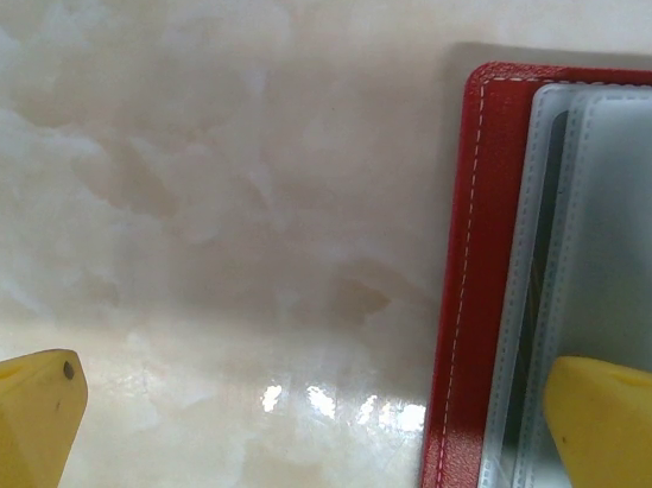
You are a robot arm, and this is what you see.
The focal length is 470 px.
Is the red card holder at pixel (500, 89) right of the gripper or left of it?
Right
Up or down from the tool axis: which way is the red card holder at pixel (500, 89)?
Up
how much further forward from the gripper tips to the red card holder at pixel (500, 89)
0.027 metres
